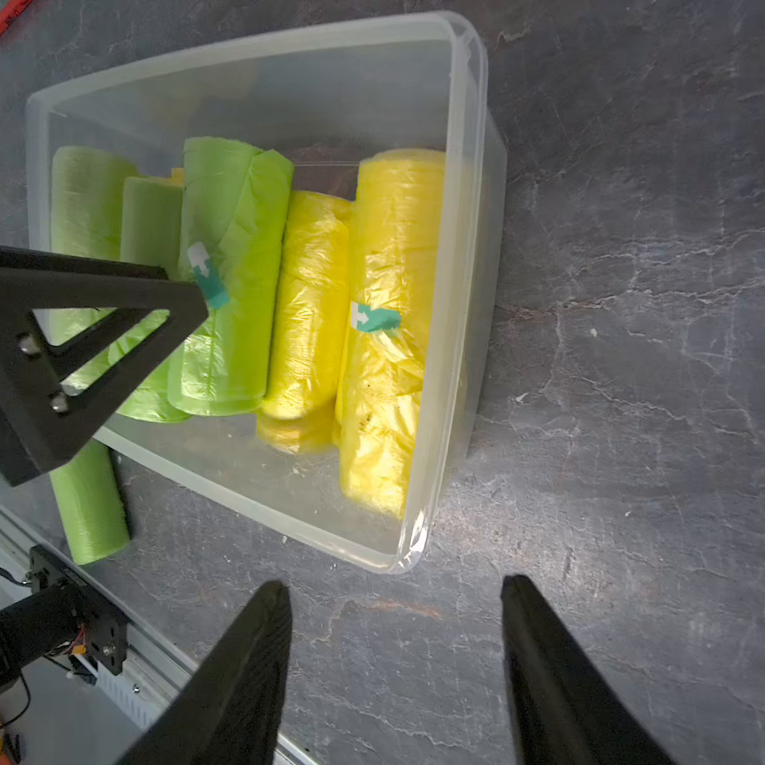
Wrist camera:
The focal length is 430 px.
As seen in the frame, on which horizontal side of the green roll @ (x=237, y=179) are the fingertips?
(A) left
(B) right
(B)
Tell me the move, in the camera's own directions (left/right, up/down, forward/back), that brings the yellow roll @ (x=398, y=203) to where the green roll @ (x=237, y=179) is.
(A) 7.6 centimeters right, 2.7 centimeters up, 4.6 centimeters forward
(B) 7.6 centimeters left, 2.7 centimeters down, 4.6 centimeters forward
(C) 7.6 centimeters right, 2.7 centimeters down, 4.6 centimeters forward
(D) 7.6 centimeters left, 2.7 centimeters up, 4.6 centimeters forward
(D)
